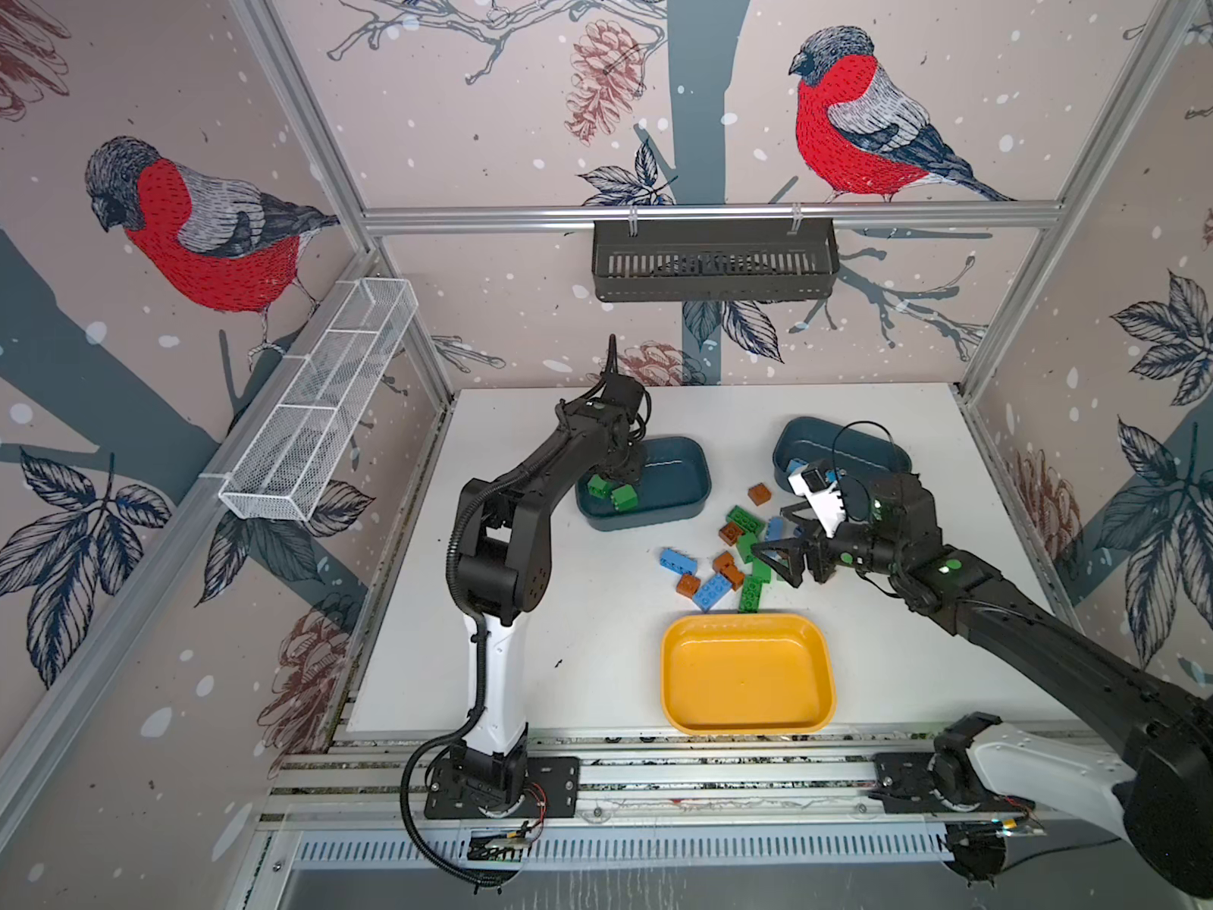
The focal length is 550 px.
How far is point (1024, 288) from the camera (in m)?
1.06
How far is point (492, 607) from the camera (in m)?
0.59
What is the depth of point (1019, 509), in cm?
110.2
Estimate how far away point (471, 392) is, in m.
1.27
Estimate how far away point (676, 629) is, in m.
0.83
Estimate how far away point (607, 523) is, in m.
1.02
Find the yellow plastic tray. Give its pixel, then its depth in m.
(724, 673), 0.845 m
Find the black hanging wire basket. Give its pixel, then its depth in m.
(643, 260), 1.101 m
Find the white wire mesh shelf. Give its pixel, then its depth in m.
(334, 376), 0.841 m
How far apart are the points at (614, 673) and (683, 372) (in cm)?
67.3
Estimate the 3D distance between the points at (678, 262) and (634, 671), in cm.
75.6
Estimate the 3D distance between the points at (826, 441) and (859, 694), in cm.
48.6
